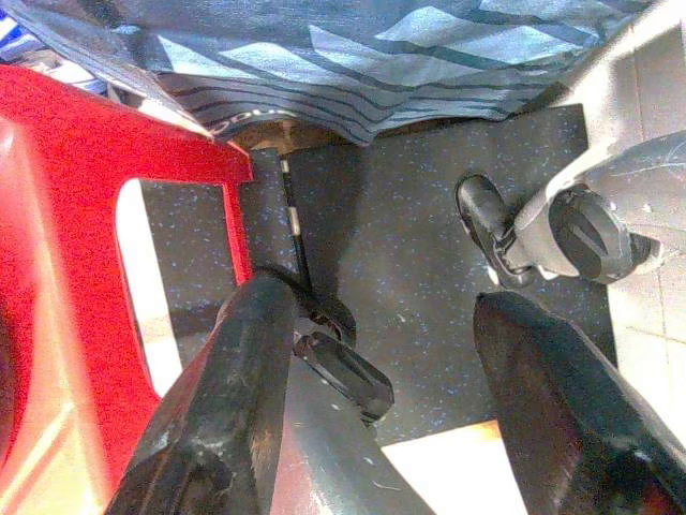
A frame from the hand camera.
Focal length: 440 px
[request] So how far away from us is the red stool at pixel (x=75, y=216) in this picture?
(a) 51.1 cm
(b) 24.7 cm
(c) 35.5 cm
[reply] b
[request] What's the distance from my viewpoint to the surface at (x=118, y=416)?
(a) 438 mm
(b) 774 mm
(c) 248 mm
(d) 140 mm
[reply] c
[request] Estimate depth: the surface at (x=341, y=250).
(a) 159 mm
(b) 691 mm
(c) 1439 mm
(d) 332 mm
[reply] b
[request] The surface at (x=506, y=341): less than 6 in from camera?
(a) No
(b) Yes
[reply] b
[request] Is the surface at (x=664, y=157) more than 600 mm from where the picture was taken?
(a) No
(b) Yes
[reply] a
